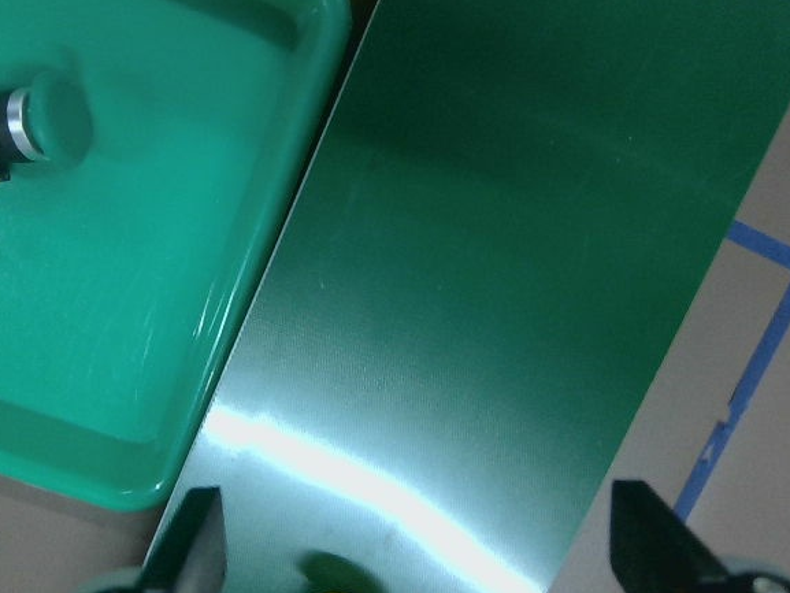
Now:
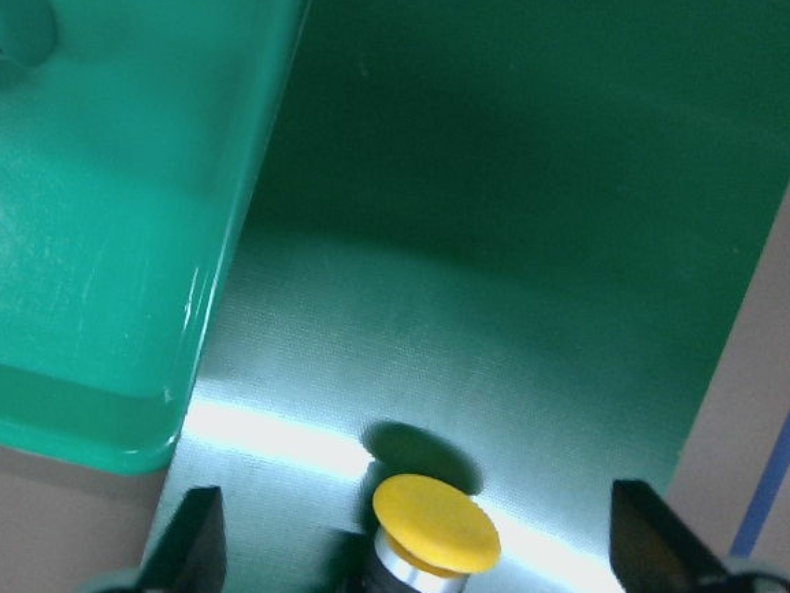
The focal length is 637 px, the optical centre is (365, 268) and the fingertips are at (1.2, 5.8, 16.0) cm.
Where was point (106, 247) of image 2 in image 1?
[117, 313]
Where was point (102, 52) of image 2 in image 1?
[129, 153]
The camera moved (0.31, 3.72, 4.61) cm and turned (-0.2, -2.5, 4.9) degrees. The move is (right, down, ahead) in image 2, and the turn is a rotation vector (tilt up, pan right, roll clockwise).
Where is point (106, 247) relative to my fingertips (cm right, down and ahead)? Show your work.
In image 1: (117, 313)
Lens distortion: small
Corrected for the turn = (117, 313) rotated by (0.2, 2.5, -4.9) degrees = (153, 330)
Parallax in y = 330 − 247 = 83 px
Pixels from centre = 330 − 268 = 62 px
Depth = (focal length × move down − pixels from centre × move ahead) ÷ parallax = (637 × 3.72 − 62 × 4.61) ÷ 83 = (2369.64 − 285.82) ÷ 83 = 2083.82 ÷ 83 = 25.1 cm
Right of the camera = (x − centre x) × depth ÷ focal length = (106 − 365) × 25.1 ÷ 637 = -10.2 cm
Down from the camera = (y − centre y) × depth ÷ focal length = (247 − 268) × 25.1 ÷ 637 = -0.8 cm
From the fingertips = (right, down, depth) − fingertips = (-10.2, -0.8, 25.1) − (1.2, 5.8, 16.0) = (-11.4, -6.6, 9.1) cm
Between the fingers? no
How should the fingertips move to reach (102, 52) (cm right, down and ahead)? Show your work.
In image 1: (129, 153)
Lens distortion: small
Corrected for the turn = (129, 153) rotated by (0.2, 2.5, -4.9) degrees = (151, 172)
Parallax in y = 172 − 52 = 120 px
Pixels from centre = 172 − 268 = -96 px
Depth = (focal length × move down − pixels from centre × move ahead) ÷ parallax = (637 × 3.72 − (-96) × 4.61) ÷ 120 = (2369.64 − (-442.56)) ÷ 120 = 2812.2 ÷ 120 = 23.4 cm
Right of the camera = (x − centre x) × depth ÷ focal length = (102 − 365) × 23.4 ÷ 637 = -9.7 cm
Down from the camera = (y − centre y) × depth ÷ focal length = (52 − 268) × 23.4 ÷ 637 = -7.9 cm
From the fingertips = (right, down, depth) − fingertips = (-9.7, -7.9, 23.4) − (1.2, 5.8, 16.0) = (-10.9, -13.7, 7.4) cm
Between the fingers? no
